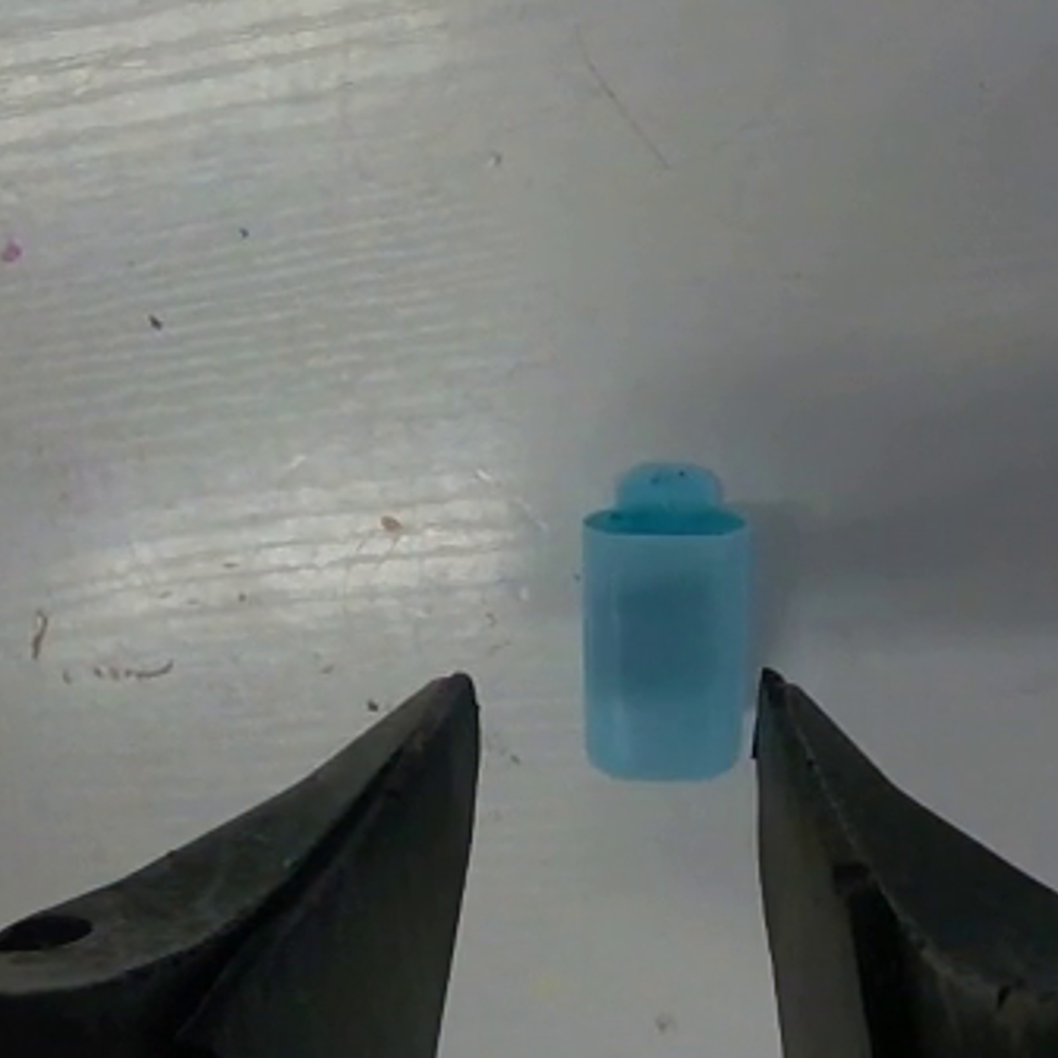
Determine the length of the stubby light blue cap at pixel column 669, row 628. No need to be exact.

~5 cm

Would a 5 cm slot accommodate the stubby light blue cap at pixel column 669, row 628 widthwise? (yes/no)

Yes

